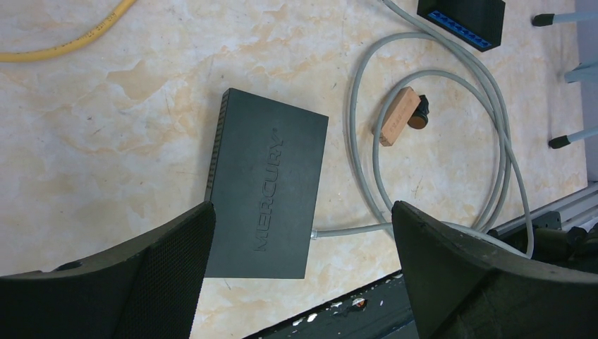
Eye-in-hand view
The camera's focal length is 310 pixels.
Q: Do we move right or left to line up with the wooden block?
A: The wooden block? right.
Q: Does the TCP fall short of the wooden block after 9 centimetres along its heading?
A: yes
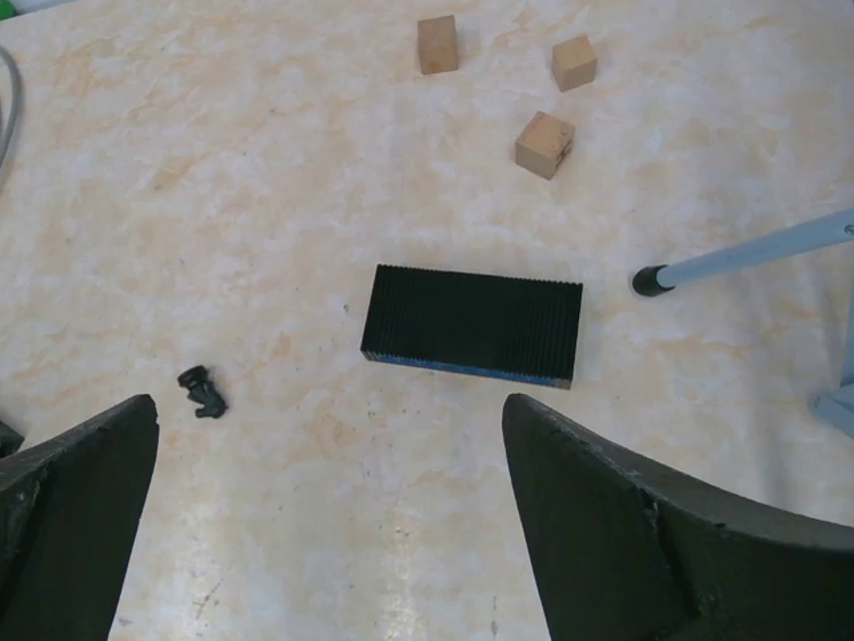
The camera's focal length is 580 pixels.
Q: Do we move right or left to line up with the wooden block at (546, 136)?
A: The wooden block at (546, 136)? right.
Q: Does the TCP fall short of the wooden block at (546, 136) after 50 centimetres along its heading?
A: no
